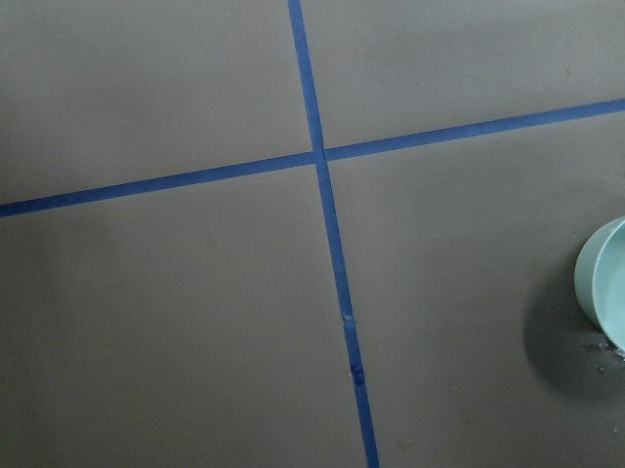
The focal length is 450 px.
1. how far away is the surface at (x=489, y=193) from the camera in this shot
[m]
0.361 m
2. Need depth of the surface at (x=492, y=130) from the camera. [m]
0.359 m
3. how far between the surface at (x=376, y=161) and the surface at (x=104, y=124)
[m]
0.218 m
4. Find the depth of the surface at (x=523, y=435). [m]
0.368 m
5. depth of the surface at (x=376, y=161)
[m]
0.360 m
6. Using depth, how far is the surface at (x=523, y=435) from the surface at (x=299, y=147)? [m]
0.296 m
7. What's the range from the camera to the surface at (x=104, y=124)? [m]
0.360 m
